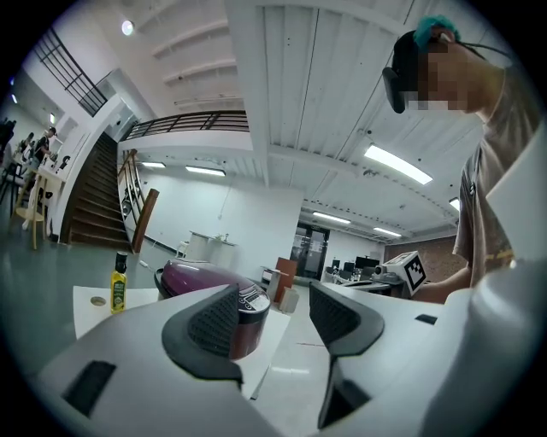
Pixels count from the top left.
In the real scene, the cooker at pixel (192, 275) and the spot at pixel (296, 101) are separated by 6.5 ft, point to point.
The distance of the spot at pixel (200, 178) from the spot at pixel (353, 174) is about 12.8 ft.
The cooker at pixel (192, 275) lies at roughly 1.0 ft from the camera.
